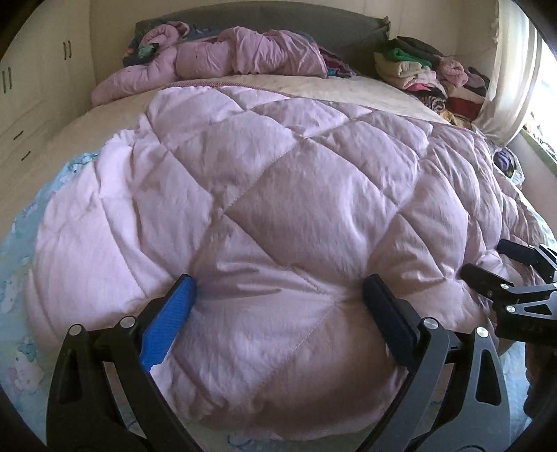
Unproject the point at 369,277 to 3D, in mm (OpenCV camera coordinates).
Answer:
(43, 27, 94)

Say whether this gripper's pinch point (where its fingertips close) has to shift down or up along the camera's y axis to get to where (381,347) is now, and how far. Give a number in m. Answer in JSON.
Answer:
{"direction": "down", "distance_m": 0.019}

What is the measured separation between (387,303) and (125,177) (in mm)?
175

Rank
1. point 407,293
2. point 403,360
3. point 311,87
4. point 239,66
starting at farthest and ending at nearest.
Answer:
point 239,66 → point 311,87 → point 407,293 → point 403,360

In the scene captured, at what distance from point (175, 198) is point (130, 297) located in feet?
0.202

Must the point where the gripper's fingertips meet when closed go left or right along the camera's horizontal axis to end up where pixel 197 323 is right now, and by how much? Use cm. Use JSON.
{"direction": "left", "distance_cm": 3.7}

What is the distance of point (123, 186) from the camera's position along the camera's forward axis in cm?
11.8

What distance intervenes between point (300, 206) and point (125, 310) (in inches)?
4.00

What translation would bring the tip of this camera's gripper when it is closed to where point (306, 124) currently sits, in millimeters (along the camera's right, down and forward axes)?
(21, -106, 15)

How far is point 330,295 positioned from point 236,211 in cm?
6.2

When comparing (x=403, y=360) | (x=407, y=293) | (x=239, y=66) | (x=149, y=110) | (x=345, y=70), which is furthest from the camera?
(x=345, y=70)

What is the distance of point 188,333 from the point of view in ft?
0.263

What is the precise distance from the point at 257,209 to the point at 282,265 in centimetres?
3.1

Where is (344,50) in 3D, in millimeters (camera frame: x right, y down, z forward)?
(505, -1313, 1210)

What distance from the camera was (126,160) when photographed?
0.132m

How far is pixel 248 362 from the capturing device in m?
0.074

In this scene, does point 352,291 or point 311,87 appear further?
point 311,87

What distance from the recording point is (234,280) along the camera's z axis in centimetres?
9.2

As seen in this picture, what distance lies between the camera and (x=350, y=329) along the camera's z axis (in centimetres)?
8.2

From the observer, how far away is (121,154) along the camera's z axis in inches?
5.16

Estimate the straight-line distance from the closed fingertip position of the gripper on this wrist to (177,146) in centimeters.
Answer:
11.6

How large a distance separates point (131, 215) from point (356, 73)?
168.3 centimetres

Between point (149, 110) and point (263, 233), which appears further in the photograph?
point (149, 110)

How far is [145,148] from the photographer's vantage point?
0.453ft

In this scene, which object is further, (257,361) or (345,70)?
(345,70)

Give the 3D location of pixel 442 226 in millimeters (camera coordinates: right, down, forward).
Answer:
(97, 4, 100)

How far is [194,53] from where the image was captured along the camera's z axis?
2.569 ft
